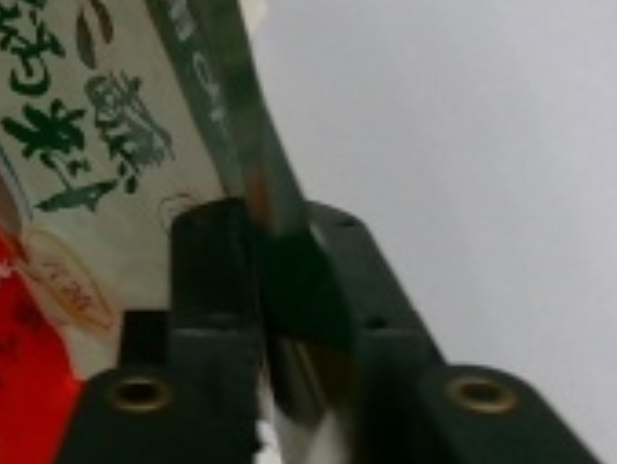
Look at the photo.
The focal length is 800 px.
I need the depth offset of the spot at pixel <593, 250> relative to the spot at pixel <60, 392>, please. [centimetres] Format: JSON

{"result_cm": 10.0}

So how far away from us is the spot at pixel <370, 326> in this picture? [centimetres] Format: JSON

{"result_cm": 8.2}

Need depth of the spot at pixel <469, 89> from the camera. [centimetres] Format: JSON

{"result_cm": 31.9}

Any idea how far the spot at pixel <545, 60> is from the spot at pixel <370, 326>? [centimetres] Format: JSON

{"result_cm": 28.2}

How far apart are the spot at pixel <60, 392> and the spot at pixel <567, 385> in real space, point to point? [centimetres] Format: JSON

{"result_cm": 17.8}

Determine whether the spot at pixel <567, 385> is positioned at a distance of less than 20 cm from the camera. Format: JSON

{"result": false}

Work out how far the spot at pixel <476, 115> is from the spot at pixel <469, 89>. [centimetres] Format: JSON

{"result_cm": 1.1}

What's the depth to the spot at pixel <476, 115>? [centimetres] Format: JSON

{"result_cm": 31.7}

